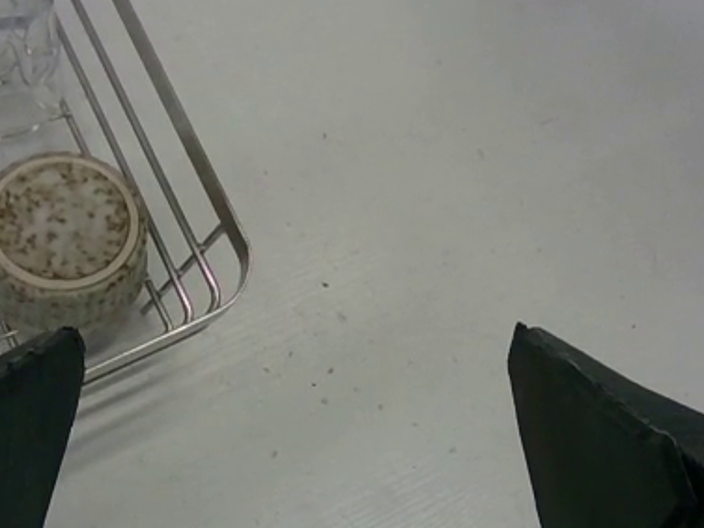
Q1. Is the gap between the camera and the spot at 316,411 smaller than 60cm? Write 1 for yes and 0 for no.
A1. 1

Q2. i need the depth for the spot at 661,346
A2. 45.1cm

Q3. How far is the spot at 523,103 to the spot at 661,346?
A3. 17.5cm

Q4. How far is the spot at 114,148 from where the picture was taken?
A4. 36.5cm

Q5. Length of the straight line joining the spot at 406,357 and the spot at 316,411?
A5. 5.8cm

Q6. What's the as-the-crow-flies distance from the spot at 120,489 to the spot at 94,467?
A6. 1.5cm

